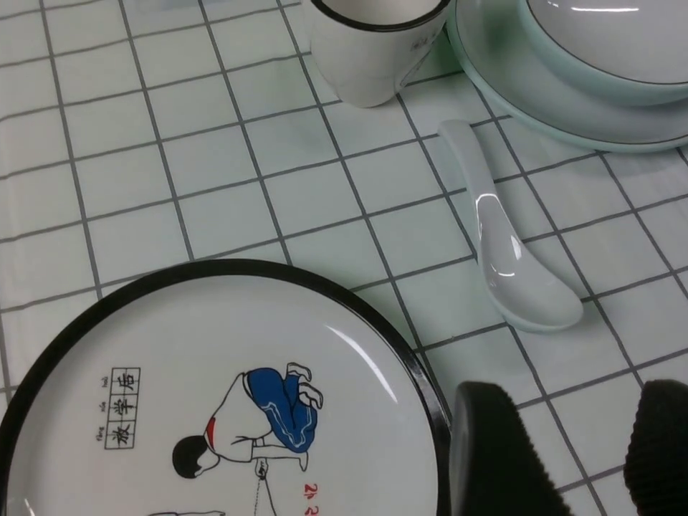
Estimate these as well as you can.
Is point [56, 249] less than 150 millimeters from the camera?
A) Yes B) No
B
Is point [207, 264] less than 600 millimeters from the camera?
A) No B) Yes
B
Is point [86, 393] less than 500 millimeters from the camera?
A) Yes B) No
A
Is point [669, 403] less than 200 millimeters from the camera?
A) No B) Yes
B
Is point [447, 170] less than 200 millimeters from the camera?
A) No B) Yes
A
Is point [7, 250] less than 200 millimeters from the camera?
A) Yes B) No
B
